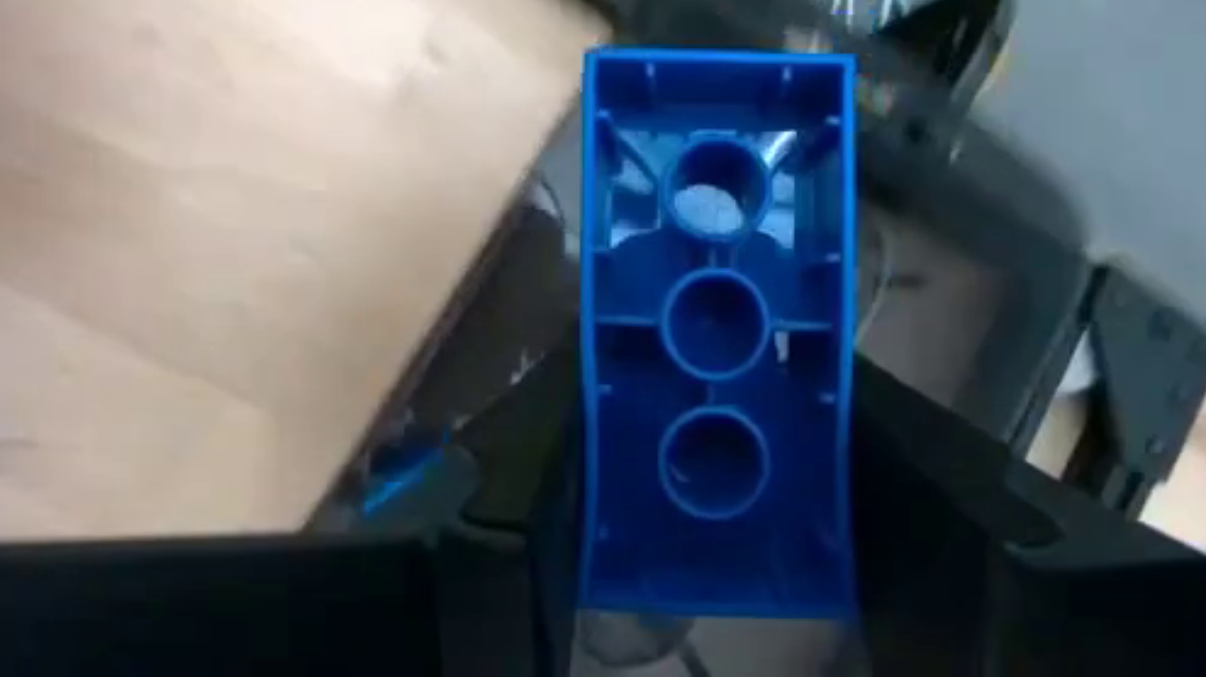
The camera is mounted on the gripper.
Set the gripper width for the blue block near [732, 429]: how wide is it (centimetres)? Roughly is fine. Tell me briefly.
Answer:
roughly 3 centimeters
